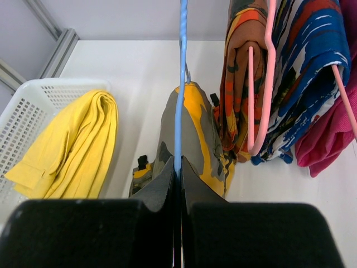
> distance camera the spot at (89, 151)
0.399 m
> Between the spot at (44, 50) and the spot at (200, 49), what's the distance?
0.532 m
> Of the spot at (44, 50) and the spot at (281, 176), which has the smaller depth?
The spot at (281, 176)
